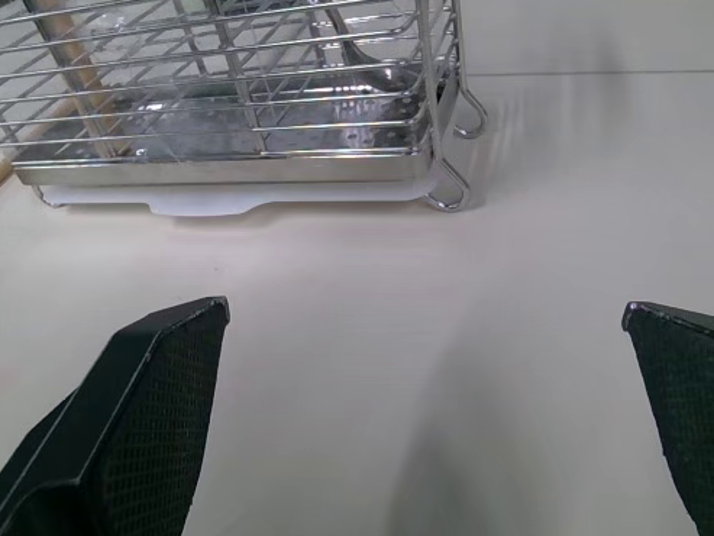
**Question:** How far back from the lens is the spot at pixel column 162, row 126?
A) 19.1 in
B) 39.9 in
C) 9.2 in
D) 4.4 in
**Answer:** C)

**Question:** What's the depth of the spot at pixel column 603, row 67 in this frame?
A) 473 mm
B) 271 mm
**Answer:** B)

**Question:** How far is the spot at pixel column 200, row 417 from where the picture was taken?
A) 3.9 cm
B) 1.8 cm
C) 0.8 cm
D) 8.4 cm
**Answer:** D)

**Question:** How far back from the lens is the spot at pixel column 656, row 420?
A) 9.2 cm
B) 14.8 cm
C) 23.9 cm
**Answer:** A)

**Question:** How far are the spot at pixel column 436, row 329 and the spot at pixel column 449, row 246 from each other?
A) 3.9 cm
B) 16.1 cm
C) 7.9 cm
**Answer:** A)

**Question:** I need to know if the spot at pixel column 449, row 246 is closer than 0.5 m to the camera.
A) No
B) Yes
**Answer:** B)

